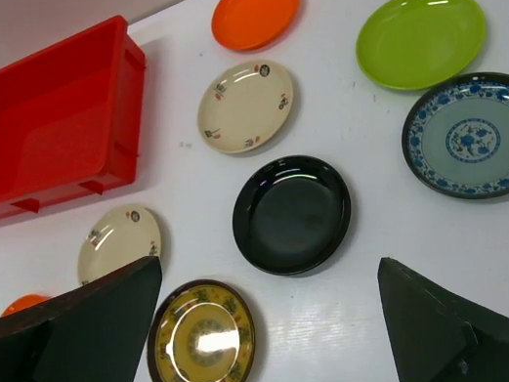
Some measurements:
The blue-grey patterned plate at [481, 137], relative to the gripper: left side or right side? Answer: right
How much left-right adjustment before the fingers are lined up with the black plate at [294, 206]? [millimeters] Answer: right 19 mm
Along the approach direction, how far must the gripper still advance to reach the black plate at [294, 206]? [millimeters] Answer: 233 mm
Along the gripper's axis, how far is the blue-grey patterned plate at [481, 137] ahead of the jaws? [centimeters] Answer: 25.4 cm
